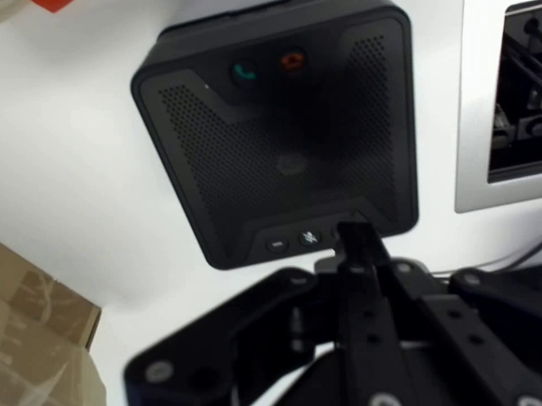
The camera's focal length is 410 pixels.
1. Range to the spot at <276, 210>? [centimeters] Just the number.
20.4
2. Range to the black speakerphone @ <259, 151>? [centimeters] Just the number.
18.6
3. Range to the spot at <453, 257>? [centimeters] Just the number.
33.3
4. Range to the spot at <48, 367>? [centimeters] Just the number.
24.9
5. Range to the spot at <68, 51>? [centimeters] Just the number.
22.9
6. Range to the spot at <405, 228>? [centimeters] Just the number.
21.4
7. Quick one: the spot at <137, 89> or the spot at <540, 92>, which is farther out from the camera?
spot at <540, 92>
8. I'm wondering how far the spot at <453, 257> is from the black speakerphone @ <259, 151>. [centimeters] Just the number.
22.2
